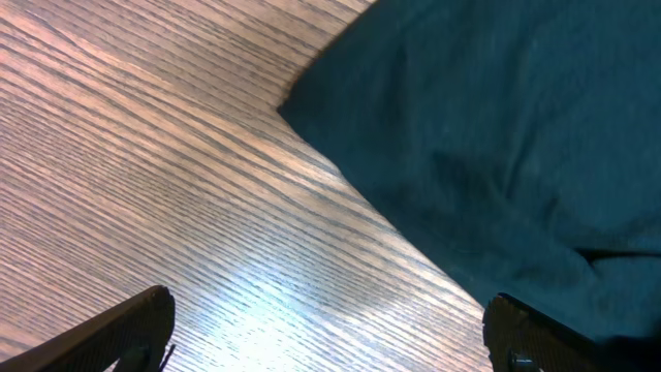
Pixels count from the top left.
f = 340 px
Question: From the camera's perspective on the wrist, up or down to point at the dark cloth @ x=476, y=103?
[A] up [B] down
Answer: [A]

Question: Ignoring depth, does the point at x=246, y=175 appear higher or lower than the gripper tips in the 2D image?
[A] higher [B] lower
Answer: [A]

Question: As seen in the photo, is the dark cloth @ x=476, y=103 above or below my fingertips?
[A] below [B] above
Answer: [B]

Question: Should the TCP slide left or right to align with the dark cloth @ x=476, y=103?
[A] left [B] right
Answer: [B]

